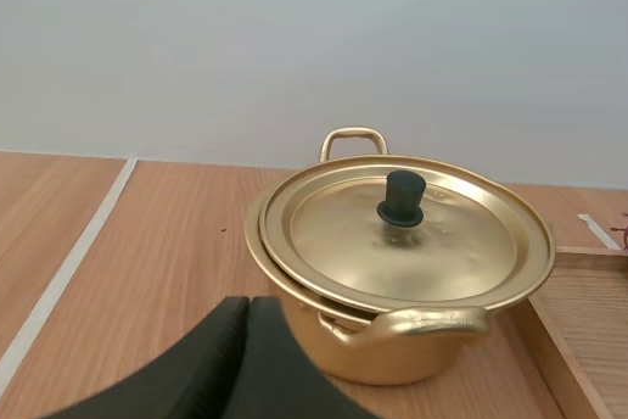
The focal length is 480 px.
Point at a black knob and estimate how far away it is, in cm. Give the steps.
Location: (402, 197)
Endpoints: (398, 228), (403, 170)
Apparent span = sqrt((403 - 398)^2 + (228 - 170)^2) = 58 px
Real span: about 3.4 cm
Distance from the camera = focal length * real span / apparent span = 480 * 3.4 / 58 = 28.1 cm
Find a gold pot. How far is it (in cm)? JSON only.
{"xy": [392, 356], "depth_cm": 24.1}
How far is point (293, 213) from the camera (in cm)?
29.6
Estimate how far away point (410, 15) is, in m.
0.413
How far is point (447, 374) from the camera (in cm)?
28.2
